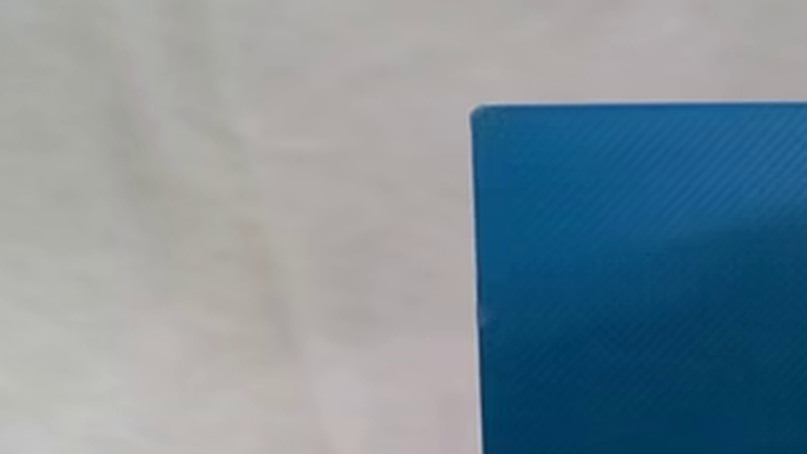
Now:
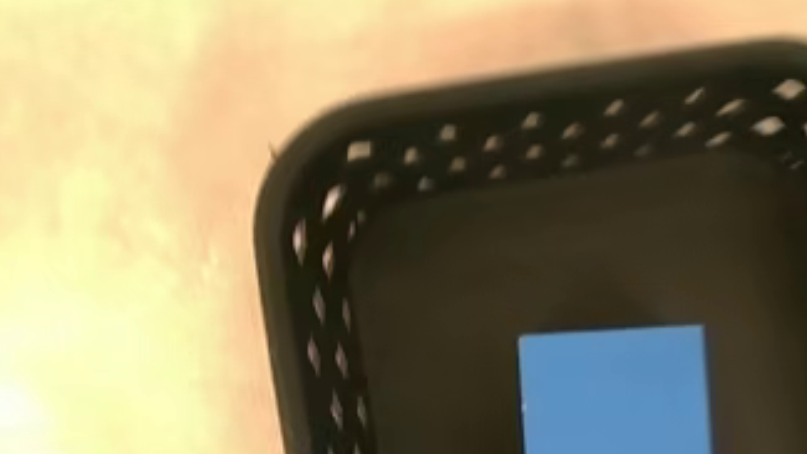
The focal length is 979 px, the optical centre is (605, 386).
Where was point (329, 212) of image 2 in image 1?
hidden
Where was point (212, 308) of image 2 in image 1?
out of view
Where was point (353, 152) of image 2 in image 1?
out of view
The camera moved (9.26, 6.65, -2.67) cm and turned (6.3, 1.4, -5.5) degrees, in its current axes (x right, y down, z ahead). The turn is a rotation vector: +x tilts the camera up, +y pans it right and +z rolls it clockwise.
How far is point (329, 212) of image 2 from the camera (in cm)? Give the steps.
In image 1: hidden, so can't triangulate
Depth ≈ 21.8 cm
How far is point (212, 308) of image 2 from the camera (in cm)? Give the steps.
In image 1: out of view, so can't triangulate
Depth ≈ 24.3 cm
